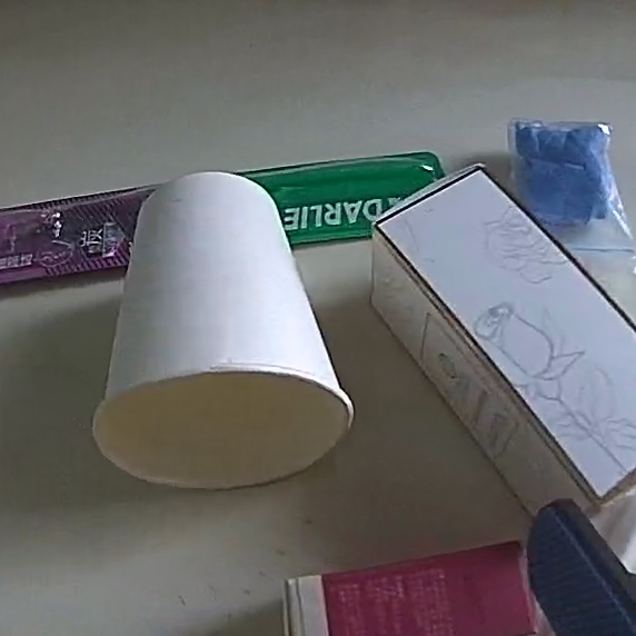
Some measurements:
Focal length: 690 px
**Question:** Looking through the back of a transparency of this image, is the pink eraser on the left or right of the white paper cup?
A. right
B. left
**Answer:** B

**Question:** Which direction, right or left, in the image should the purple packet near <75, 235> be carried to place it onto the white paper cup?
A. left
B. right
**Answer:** B

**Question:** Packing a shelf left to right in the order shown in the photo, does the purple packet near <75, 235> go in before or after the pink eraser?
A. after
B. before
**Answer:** B

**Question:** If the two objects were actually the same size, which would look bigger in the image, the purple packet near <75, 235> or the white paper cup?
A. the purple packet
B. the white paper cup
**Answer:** B

